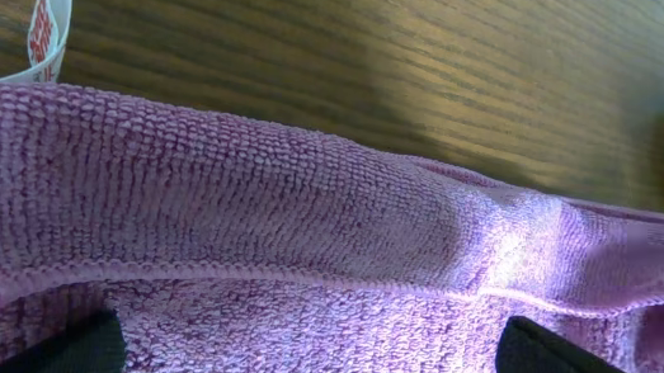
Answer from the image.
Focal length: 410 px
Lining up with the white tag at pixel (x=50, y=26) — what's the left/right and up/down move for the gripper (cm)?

5.4 cm to the left / 6.5 cm up

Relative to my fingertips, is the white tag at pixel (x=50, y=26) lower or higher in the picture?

higher

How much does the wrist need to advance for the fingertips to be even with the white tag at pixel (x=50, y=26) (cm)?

about 2.3 cm

